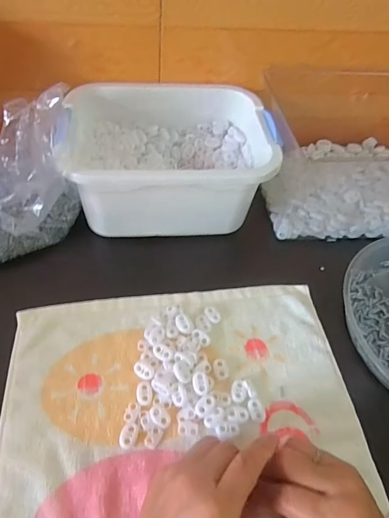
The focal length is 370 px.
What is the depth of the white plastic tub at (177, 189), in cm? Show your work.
Edge pixels: (61, 159), (282, 159)
Real size: about 29.0 cm
Size in the image = 282 - 61 = 221 px
Depth = focal length * real size / size in the image = 370 * 29.0 / 221 = 48.6 cm
